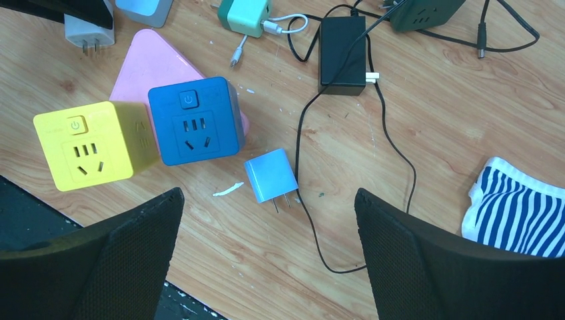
With respect to the pink adapter, does a rightward slide of the gripper in the camera image move it toward it or away from it? away from it
If rows were numbered upward starting from the bottom edge, which of the plug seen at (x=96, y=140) or the pink adapter would be in a lower-numbered row? the plug
Would a leftward sideways sweep of the gripper, in the camera's view, be the direction that could clip the plug? yes
If the goal is to get the plug farther from the photo's vertical midline, should I tap its left or right side? right
Would someone who claims the pink adapter lies right of the image centre be mistaken? yes
For someone behind the camera facing the same way, is the white adapter block seen at (x=83, y=31) on their left-hand side? yes
